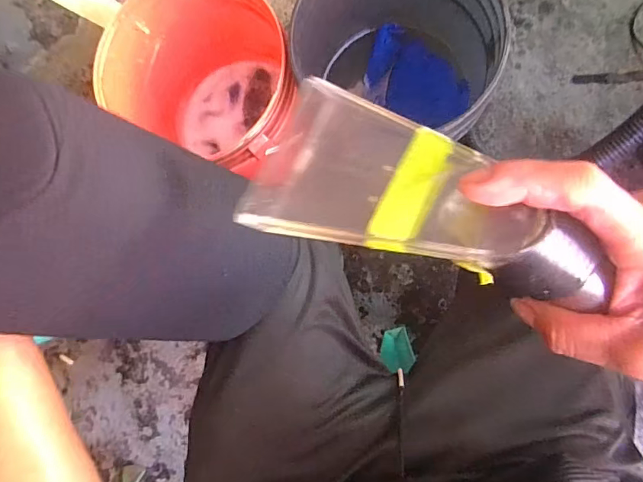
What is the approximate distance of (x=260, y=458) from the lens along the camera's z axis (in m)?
0.402

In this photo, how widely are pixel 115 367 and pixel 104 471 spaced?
22.5 cm

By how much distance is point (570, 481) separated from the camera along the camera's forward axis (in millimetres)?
347

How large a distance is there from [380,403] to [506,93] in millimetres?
798

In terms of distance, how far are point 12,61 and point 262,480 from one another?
124.5cm

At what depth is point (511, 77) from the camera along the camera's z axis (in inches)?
38.21

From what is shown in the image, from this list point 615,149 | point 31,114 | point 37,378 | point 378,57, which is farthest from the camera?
point 378,57

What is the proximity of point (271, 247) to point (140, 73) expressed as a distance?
587 millimetres

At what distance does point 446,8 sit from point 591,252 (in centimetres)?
69.1

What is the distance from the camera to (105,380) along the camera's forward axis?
106.7 cm

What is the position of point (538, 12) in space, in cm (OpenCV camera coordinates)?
(48.4, -51.0, 97.6)

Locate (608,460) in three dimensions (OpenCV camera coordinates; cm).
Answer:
(26.0, 19.9, 40.0)

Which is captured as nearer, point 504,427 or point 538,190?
point 538,190

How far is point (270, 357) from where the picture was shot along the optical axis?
0.425m

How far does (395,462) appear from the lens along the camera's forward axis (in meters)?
0.400

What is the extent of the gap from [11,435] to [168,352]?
759mm

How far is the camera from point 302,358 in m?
0.430

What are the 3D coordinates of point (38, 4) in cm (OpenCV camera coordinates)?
(-71.4, -59.7, 115.2)

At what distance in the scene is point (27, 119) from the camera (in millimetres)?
226

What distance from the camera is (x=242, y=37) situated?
2.781ft

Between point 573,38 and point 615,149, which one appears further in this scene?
point 573,38

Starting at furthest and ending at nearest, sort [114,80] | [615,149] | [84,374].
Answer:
1. [84,374]
2. [114,80]
3. [615,149]

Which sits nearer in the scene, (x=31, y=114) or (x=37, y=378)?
(x=31, y=114)
